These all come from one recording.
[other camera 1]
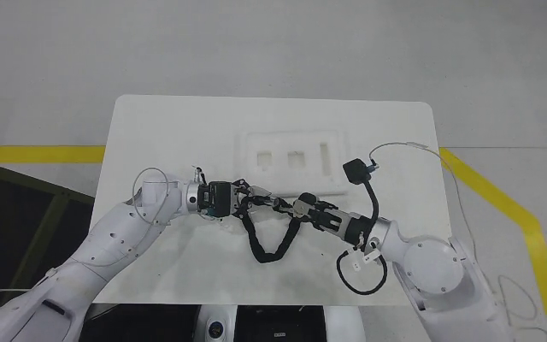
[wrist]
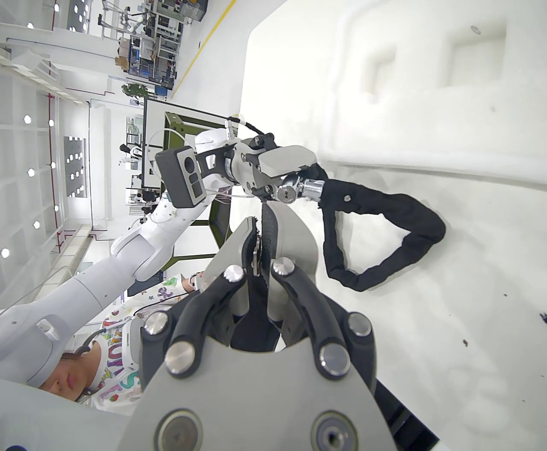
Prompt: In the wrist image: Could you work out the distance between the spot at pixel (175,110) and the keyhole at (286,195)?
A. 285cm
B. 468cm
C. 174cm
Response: C. 174cm

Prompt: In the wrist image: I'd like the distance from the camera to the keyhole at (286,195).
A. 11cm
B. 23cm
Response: B. 23cm

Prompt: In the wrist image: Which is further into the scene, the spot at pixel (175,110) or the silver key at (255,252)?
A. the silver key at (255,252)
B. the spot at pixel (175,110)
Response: B. the spot at pixel (175,110)

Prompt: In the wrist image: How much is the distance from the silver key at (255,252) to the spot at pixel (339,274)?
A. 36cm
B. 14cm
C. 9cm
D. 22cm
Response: D. 22cm

